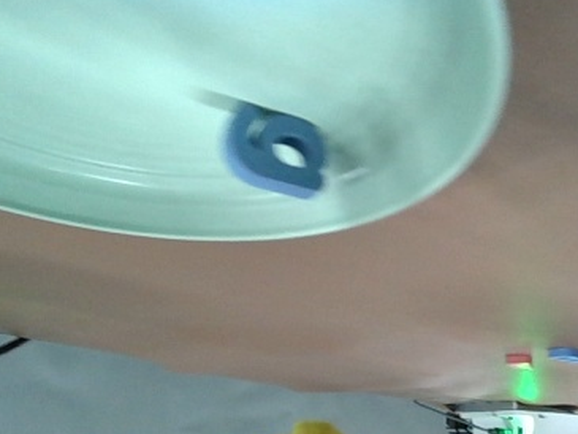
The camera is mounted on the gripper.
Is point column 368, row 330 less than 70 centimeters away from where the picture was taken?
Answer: Yes.
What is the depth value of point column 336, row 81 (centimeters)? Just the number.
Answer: 17.6
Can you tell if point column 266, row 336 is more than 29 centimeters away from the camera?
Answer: Yes.
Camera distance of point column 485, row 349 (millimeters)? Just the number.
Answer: 541
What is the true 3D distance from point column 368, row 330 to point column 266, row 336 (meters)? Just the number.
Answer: 0.111
